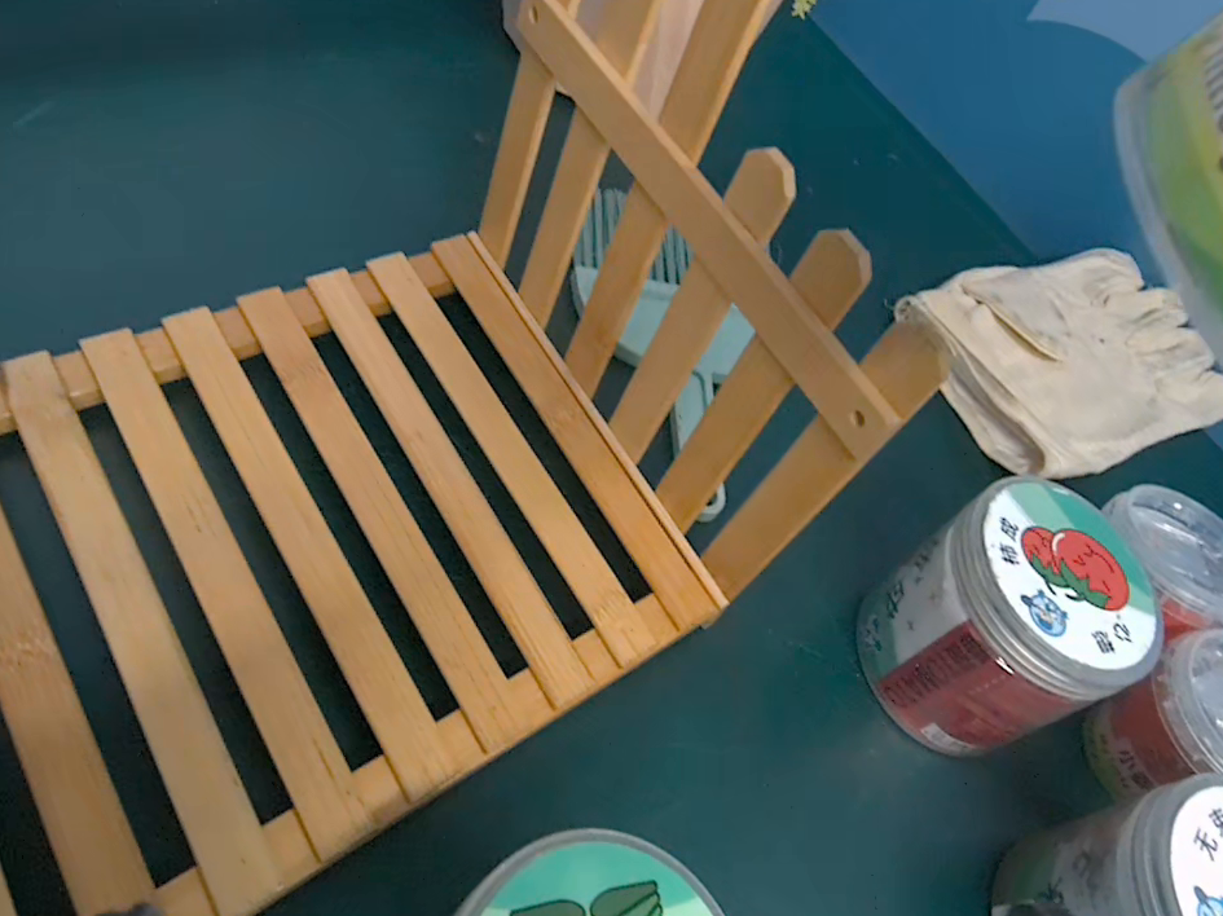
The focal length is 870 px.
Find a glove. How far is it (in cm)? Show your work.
Position in the image: (1085, 373)
Edge pixels: (1031, 268), (1115, 464)
Size in pixels = sqrt((1115 - 1031)^2 + (464 - 268)^2) = 213 px
True size: about 12.8 cm
Depth = focal length * true size / size in pixels = 870 * 12.8 / 213 = 52.3 cm
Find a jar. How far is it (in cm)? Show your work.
Position in the image: (1007, 626)
Edge pixels: (886, 711), (1122, 541)
Size in pixels = sqrt((1122 - 886)^2 + (711 - 541)^2) = 291 px
True size: about 11.2 cm
Depth = focal length * true size / size in pixels = 870 * 11.2 / 291 = 33.5 cm
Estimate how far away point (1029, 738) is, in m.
0.387
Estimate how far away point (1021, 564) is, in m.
0.323
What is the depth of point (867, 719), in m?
0.369
